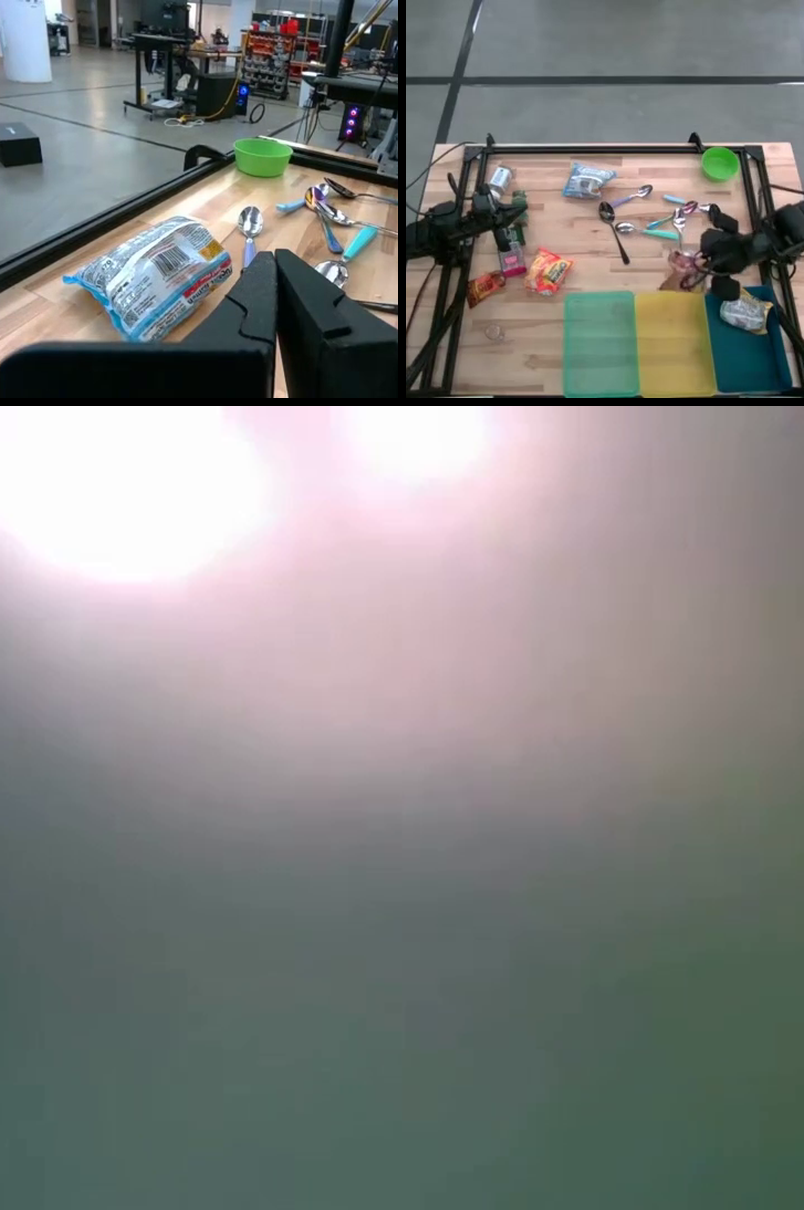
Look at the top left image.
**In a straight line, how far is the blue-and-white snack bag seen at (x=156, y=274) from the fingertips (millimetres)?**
about 213 mm

